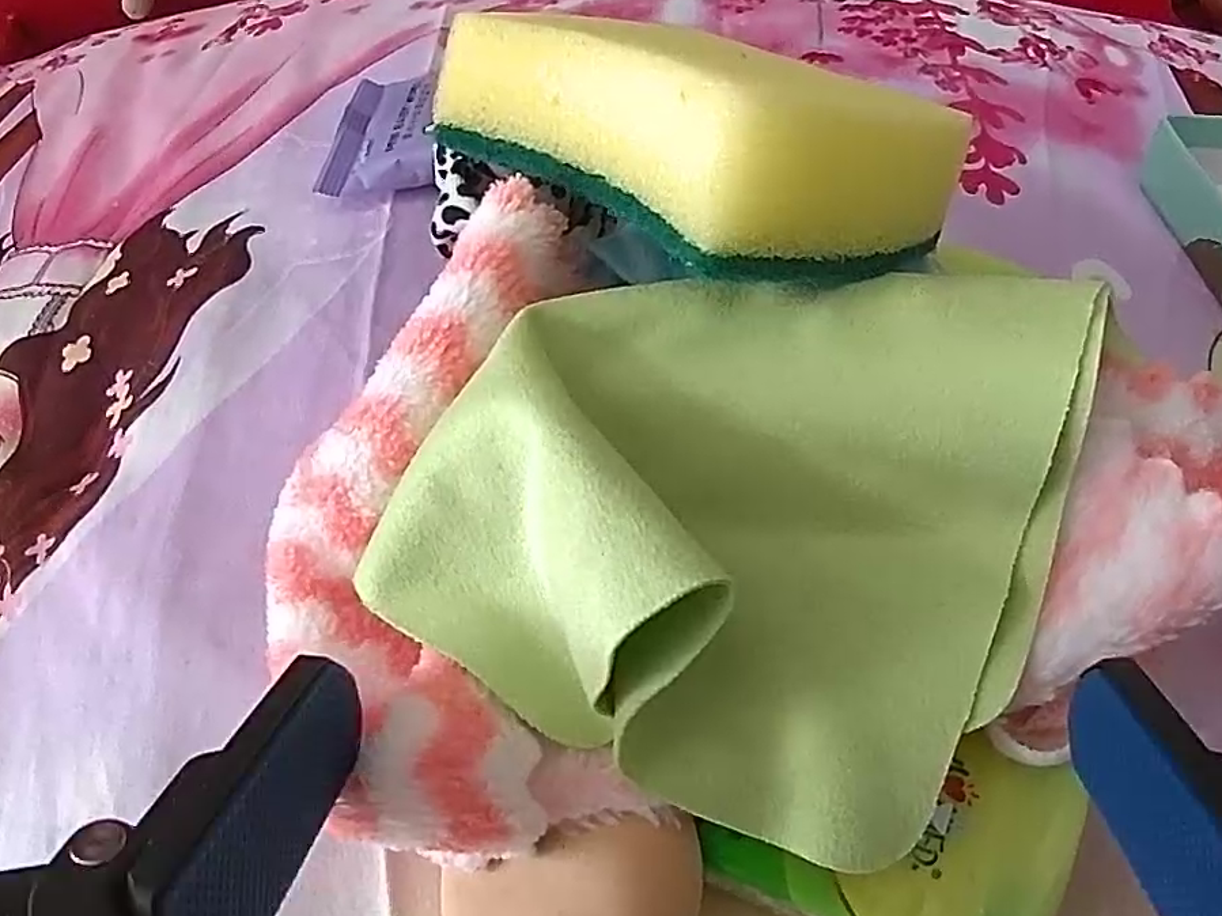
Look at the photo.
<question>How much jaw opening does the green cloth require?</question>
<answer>3.6 in</answer>
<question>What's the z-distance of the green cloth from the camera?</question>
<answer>5.0 in</answer>
